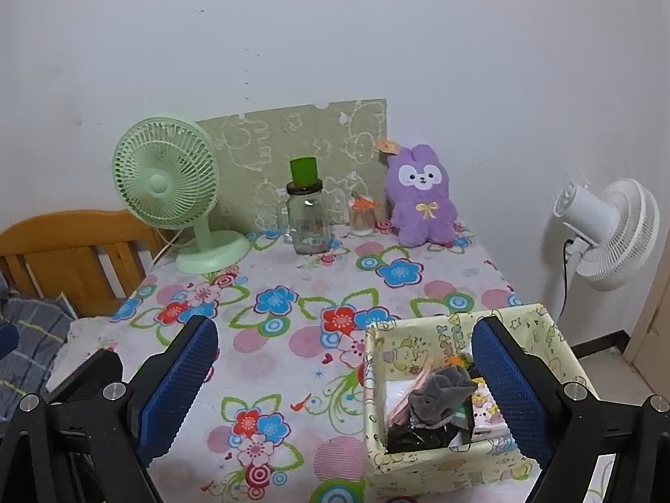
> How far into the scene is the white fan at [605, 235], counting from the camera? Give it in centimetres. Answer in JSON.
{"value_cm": 61.9}
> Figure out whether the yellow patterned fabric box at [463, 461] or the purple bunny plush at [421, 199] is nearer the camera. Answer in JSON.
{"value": "yellow patterned fabric box"}
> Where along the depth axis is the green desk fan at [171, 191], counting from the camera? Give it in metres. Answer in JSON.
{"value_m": 0.528}
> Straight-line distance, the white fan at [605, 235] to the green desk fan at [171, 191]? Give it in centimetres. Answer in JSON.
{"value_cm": 91.5}
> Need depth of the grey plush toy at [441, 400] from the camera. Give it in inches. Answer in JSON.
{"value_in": 8.9}
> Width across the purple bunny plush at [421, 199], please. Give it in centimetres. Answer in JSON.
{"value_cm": 12.6}
